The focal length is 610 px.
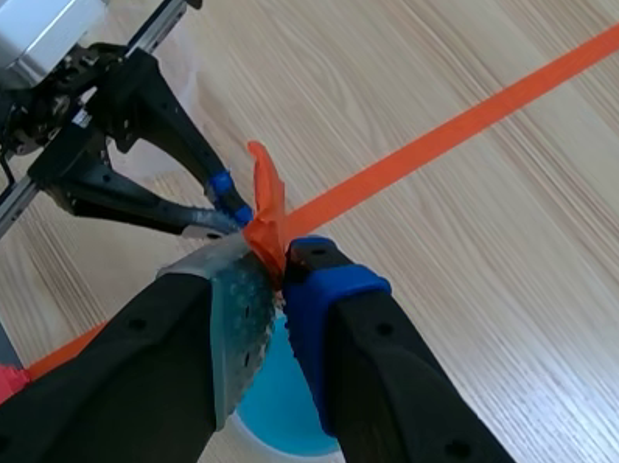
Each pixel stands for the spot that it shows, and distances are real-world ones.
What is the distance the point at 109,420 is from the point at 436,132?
414 mm

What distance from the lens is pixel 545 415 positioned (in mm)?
388

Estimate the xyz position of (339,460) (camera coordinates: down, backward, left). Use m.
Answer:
(0.142, -0.374, -0.019)

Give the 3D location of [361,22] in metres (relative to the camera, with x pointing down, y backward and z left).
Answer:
(-0.169, -0.493, -0.042)

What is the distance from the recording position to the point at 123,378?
78mm

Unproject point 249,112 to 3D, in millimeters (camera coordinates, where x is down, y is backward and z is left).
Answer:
(-89, -459, 44)

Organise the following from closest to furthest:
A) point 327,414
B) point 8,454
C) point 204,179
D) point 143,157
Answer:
point 8,454, point 327,414, point 204,179, point 143,157

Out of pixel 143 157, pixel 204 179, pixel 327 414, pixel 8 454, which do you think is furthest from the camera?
pixel 143 157

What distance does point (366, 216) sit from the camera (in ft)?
1.419

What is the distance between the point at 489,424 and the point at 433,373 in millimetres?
340

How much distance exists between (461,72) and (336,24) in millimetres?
107

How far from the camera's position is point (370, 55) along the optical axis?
48.2 centimetres

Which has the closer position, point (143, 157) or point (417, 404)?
point (417, 404)

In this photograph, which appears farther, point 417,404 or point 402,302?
point 402,302

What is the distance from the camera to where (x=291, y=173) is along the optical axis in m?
0.443

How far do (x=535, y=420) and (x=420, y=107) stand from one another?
9.46 inches

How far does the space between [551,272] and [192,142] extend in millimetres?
276

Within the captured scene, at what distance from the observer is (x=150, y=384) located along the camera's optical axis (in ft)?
0.278

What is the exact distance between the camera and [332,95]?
1.532ft

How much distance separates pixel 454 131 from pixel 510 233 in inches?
3.53

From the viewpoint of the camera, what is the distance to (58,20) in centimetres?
20.5

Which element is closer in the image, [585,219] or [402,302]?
[402,302]

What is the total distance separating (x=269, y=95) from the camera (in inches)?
18.30
